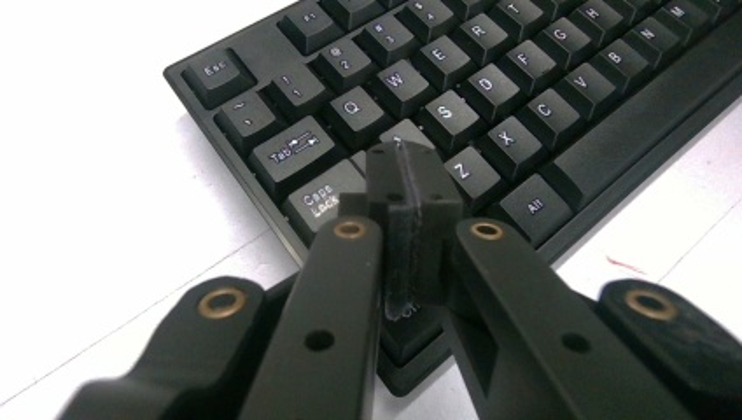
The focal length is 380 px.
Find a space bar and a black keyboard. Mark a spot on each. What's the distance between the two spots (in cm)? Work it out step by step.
Space bar: pixel (611, 146), depth ~ 12.1 cm
Black keyboard: pixel (557, 91), depth ~ 13.0 cm
Gap across the image ~ 2.4 cm
Depth gap = 13.0 - 12.1 = 0.9 cm
Straight-line distance = sqrt(gap across the image**2 + depth gap**2) = sqrt(2.4**2 + 0.9**2) = 2.6 cm
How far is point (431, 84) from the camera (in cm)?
13.0
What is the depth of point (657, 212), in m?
0.132
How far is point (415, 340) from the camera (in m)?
0.096
